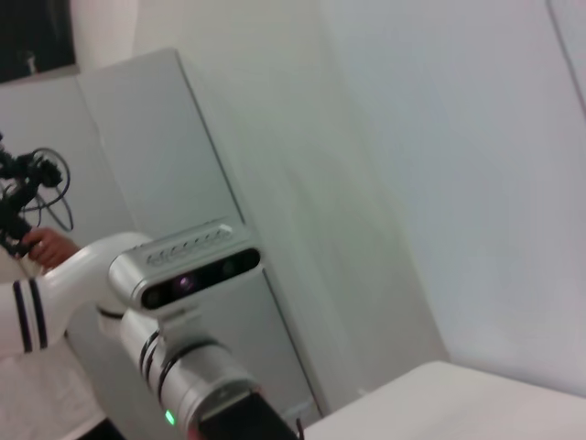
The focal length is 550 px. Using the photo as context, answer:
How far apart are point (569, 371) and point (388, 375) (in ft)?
2.584

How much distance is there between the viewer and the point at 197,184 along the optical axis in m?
1.966

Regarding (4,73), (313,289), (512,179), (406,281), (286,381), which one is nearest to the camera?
(512,179)

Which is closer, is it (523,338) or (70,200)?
(523,338)

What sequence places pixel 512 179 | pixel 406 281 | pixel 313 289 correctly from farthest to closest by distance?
pixel 313 289
pixel 406 281
pixel 512 179

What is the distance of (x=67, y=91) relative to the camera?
186.3 cm

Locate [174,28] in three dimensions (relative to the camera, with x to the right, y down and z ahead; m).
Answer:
(-0.426, -0.658, 1.910)

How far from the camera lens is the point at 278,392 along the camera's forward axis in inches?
82.64

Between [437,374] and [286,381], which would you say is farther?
[286,381]

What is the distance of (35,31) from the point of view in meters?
4.229

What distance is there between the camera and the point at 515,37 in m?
0.538

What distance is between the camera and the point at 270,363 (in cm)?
209.2

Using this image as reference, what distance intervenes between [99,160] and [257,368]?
0.935m

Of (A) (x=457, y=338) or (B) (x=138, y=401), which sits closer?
(A) (x=457, y=338)

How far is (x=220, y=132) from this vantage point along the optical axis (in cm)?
188.9

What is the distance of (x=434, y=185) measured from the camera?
2.455 ft

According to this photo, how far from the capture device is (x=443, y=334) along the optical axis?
884mm

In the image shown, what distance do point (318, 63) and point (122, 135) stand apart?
0.979 metres

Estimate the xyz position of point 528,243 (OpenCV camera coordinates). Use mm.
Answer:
(257, 25, 626)

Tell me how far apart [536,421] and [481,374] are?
17.4 cm

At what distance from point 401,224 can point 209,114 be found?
122.2cm

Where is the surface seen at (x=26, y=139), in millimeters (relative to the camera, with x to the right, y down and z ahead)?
(-874, -262, 1794)

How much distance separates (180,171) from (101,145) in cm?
27.3
